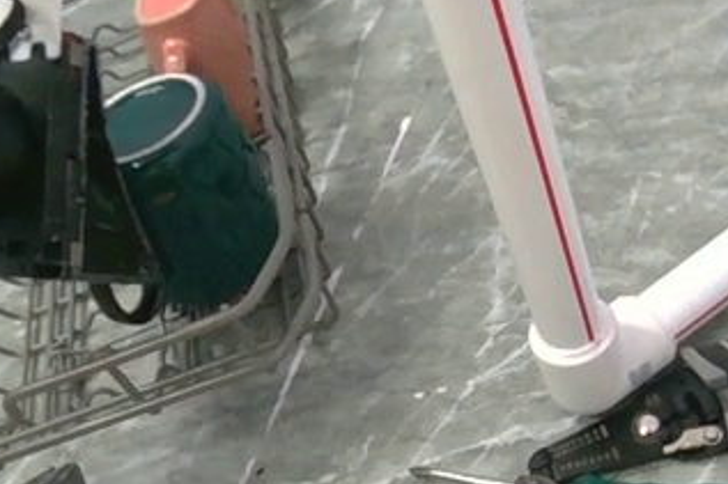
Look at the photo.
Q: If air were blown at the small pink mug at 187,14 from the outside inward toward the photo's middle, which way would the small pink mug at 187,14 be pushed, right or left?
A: right
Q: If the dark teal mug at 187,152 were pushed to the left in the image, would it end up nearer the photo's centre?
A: no
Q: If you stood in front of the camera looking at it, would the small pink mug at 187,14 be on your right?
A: yes
